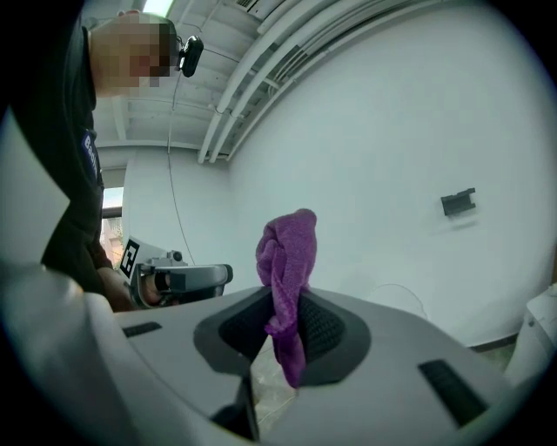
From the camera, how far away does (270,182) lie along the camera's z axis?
1317 mm

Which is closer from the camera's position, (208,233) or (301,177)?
(301,177)

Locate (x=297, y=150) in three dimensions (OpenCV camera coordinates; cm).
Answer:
(13.5, -62.6, 104.0)

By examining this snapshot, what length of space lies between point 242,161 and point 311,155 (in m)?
1.126

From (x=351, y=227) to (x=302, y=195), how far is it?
457 mm

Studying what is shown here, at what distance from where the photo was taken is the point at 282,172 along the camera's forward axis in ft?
3.893

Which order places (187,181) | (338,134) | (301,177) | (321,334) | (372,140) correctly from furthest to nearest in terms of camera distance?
(187,181) → (301,177) → (338,134) → (372,140) → (321,334)

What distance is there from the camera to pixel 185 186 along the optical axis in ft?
5.127

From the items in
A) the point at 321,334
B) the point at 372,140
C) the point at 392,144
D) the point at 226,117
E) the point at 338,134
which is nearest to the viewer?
the point at 321,334

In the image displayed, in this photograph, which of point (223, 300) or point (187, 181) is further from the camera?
point (187, 181)

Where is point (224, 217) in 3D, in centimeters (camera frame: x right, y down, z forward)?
(-82.7, -8.4, 183.0)

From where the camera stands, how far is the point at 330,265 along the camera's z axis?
3.011ft

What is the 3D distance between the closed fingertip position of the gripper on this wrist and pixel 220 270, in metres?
0.080

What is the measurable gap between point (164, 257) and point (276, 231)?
209 millimetres

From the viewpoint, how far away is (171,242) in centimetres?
131.1

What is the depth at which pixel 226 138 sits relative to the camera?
1855 mm

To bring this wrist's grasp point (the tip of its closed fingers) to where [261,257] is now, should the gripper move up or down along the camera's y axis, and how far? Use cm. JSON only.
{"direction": "up", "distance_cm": 2.5}

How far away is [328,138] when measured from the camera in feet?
2.719

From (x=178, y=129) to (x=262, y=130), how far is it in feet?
3.980

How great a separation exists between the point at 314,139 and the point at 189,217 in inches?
66.56

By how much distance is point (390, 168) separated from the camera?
23.10 inches

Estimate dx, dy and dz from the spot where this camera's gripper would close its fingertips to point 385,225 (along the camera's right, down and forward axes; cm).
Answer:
(60.5, -4.1, 53.7)

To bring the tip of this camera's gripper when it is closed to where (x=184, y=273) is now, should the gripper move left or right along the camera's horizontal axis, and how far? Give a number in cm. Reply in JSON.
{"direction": "left", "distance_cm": 11.0}

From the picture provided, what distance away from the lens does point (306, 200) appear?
1022 mm

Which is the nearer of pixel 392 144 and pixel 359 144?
pixel 392 144

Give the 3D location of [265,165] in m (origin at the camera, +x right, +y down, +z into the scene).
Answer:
(-0.169, -0.619, 1.350)

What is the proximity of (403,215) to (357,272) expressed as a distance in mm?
454
